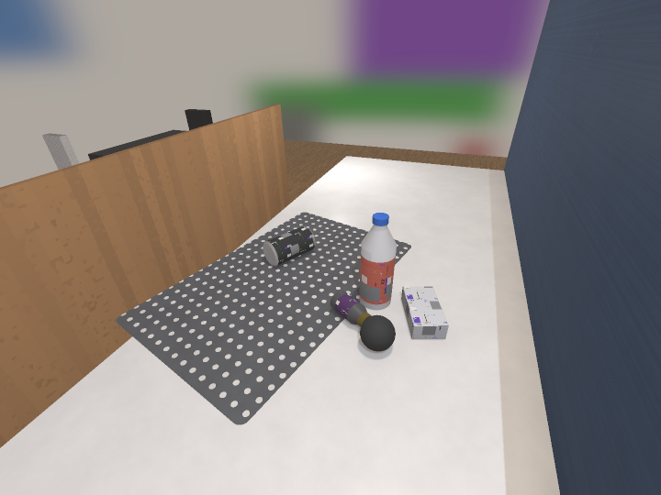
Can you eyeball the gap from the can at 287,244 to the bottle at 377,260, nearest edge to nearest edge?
19 cm.
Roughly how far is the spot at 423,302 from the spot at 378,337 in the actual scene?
14 cm.
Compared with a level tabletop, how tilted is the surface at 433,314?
0°.
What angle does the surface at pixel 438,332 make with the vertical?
0°.
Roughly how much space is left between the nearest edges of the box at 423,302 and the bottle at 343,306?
7 cm.
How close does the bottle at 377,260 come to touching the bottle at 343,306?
2 cm.
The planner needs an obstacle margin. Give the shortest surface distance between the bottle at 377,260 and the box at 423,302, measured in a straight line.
2 cm.
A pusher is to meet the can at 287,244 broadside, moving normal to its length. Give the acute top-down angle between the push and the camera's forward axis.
41°.
